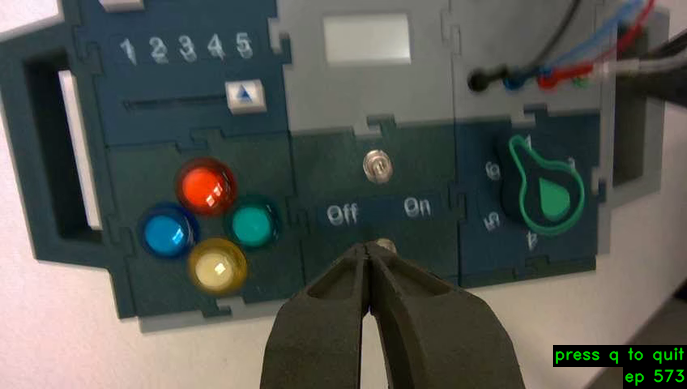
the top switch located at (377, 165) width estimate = 18 mm
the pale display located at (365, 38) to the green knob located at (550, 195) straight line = 142 mm
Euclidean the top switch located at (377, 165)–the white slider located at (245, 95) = 84 mm
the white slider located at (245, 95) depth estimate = 182 mm
